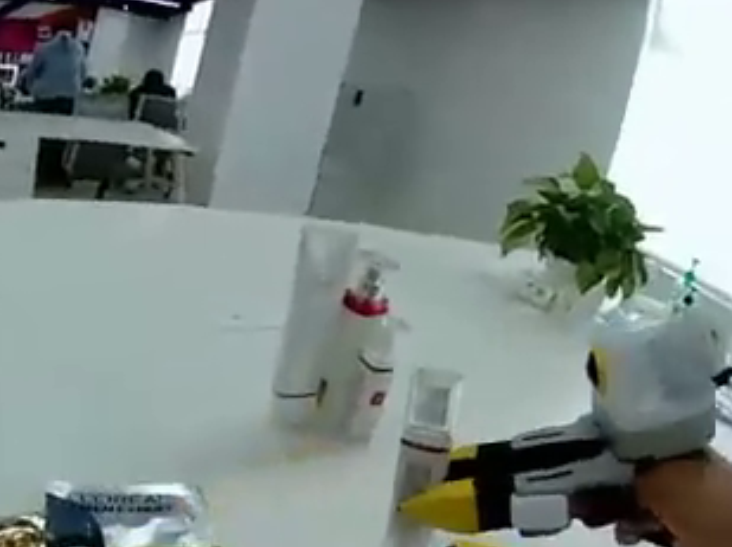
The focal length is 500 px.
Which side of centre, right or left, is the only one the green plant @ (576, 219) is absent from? left
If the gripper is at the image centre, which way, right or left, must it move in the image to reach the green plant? right
